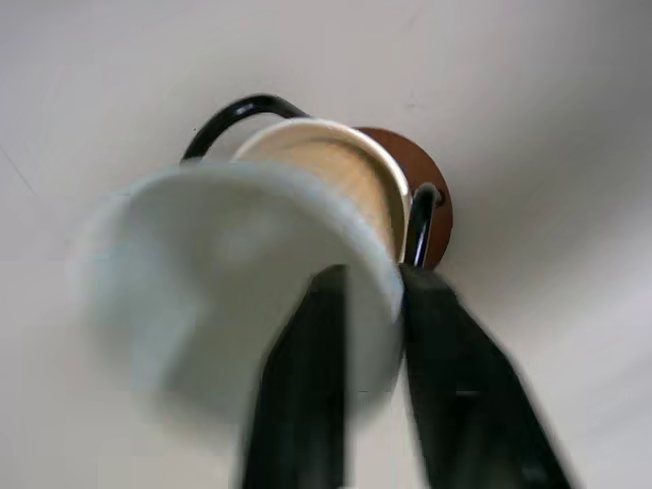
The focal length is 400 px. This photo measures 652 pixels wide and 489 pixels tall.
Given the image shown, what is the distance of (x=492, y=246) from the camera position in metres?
0.236

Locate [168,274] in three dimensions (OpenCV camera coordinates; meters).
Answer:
(-0.045, 0.008, 0.115)

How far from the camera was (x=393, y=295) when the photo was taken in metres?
0.080

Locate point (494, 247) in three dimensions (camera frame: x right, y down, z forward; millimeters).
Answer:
(99, 0, 235)

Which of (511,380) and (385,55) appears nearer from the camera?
(511,380)

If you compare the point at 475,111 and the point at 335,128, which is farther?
the point at 475,111

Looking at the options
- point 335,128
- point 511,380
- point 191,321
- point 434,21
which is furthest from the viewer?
point 434,21

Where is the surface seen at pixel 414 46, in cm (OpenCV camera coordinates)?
(4.9, -11.2, 22.4)

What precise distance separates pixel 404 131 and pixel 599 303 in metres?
0.150

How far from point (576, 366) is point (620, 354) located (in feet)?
0.082

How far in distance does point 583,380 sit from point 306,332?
0.243 m

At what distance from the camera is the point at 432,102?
0.746ft

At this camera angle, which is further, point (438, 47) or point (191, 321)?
point (438, 47)

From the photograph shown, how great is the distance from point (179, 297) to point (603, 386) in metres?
0.251

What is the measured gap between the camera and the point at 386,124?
0.771 feet

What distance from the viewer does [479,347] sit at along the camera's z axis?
67 millimetres

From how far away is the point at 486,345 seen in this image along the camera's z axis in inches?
2.64

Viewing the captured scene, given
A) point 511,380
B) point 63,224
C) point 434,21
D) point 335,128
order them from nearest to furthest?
point 511,380 → point 335,128 → point 434,21 → point 63,224

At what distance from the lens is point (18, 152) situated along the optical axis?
0.305 m

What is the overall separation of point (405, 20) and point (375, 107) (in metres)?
0.049

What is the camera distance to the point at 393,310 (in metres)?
0.080

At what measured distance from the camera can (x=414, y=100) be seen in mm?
229
